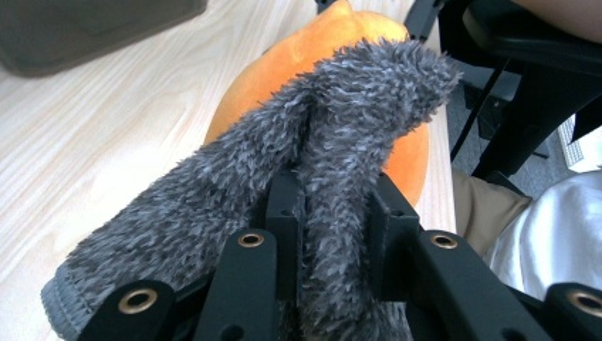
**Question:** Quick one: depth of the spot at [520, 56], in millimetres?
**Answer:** Roughly 321 millimetres from the viewpoint.

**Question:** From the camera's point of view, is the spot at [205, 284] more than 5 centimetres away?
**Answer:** Yes.

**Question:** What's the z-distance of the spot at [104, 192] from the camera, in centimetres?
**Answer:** Estimated at 20.2 centimetres.

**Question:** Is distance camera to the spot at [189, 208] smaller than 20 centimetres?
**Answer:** Yes.

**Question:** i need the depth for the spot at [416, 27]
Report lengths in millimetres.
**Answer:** The camera is 152 millimetres from the spot at [416, 27].

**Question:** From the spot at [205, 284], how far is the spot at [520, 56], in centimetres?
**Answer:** Roughly 38.5 centimetres.

